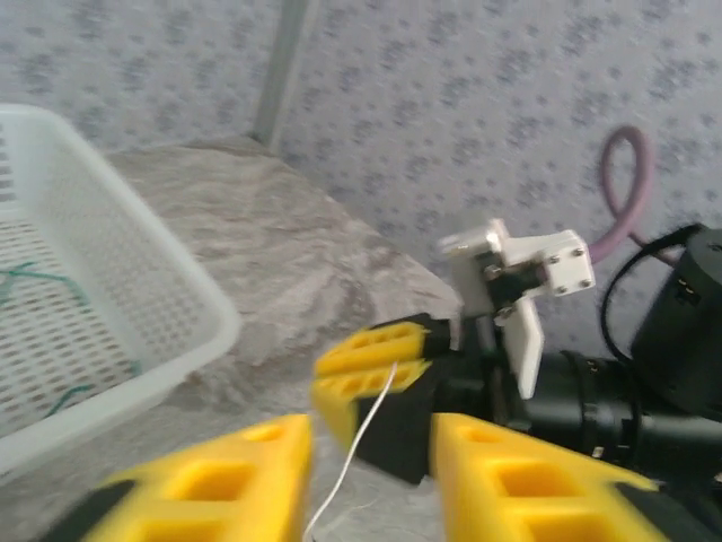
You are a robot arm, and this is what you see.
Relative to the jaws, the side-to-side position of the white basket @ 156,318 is 182 millimeters left.
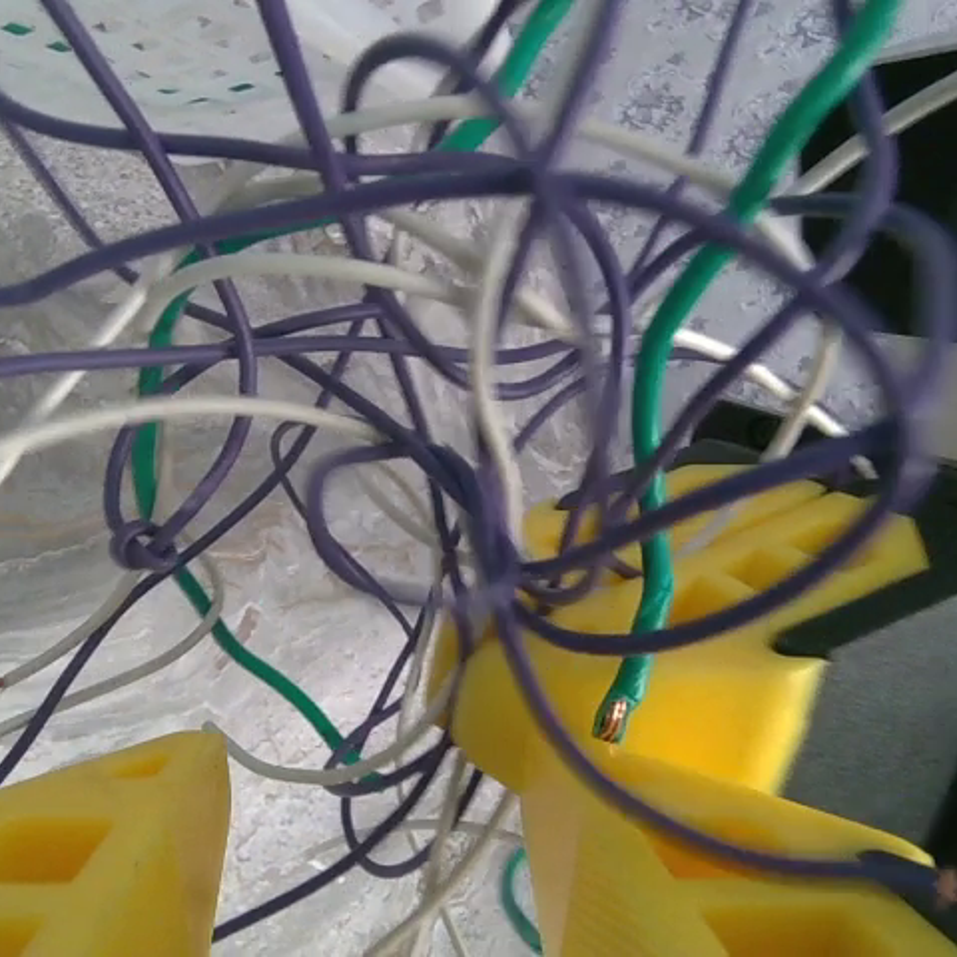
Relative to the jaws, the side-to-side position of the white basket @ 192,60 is 41 millimeters left.
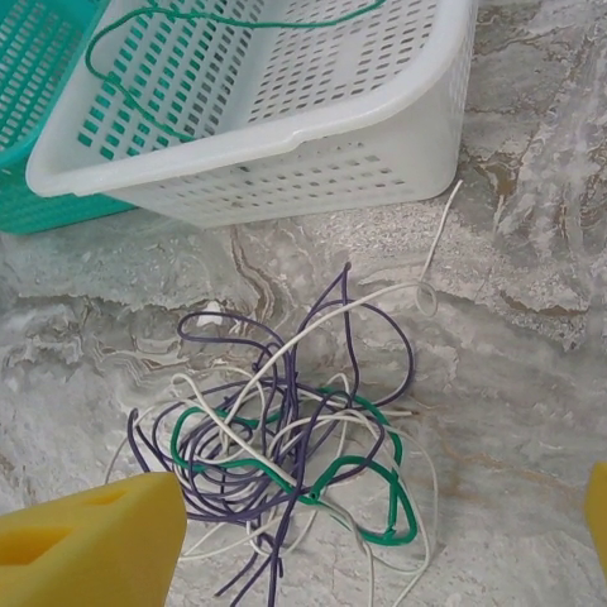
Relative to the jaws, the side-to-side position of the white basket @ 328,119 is 19 millimeters left.
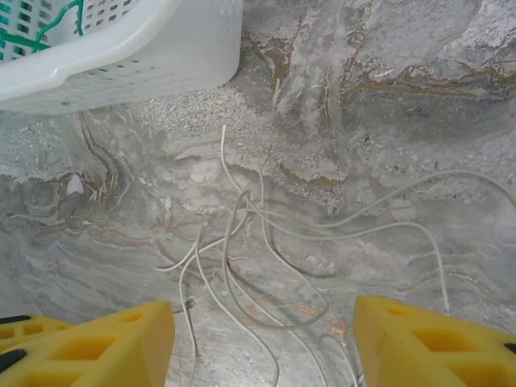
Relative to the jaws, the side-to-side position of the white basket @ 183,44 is 36 millimeters left.
